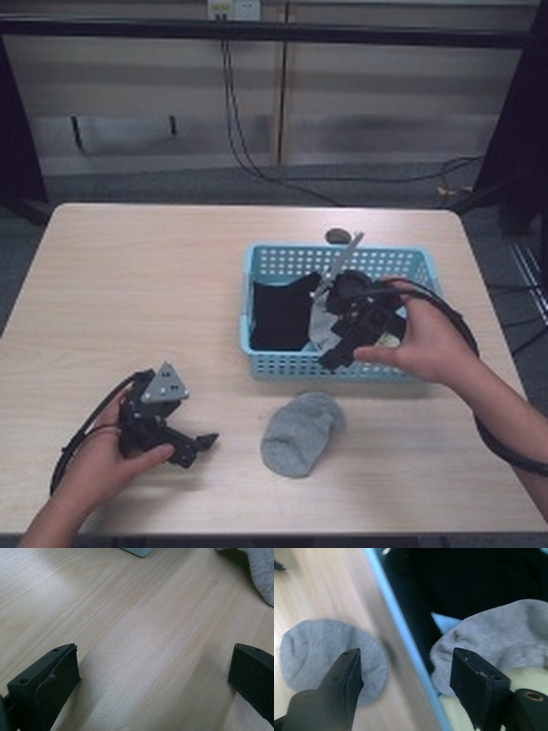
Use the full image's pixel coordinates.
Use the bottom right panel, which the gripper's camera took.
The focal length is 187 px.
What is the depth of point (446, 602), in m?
0.206
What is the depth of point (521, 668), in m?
0.188
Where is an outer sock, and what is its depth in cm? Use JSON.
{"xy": [315, 655], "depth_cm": 20.0}
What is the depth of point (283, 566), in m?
0.210
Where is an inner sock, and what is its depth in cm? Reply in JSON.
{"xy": [508, 629], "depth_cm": 19.0}
